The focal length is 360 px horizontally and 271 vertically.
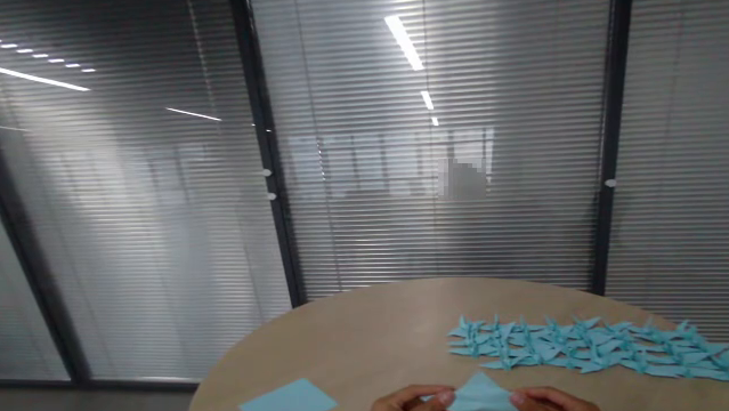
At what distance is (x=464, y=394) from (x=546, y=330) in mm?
339

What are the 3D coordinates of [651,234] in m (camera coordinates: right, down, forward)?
(0.942, 0.119, 1.075)

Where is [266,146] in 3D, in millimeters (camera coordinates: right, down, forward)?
(-317, -255, 1332)

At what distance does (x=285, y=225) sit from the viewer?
1385 mm

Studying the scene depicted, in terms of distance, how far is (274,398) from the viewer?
49.6 cm

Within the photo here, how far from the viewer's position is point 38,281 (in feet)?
5.778

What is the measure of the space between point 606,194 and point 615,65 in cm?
49.2

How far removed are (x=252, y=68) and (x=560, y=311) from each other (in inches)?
51.70

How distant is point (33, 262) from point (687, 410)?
7.468ft

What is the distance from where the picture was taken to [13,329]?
179.7cm

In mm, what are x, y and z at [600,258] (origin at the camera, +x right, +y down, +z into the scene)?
(810, 235, 1137)

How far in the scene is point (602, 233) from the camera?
111.5 centimetres

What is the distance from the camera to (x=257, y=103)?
51.51 inches

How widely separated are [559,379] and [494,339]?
0.454ft

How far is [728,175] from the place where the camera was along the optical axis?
102.6 cm

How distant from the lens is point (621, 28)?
1028 mm

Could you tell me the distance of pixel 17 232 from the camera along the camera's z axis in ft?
5.698
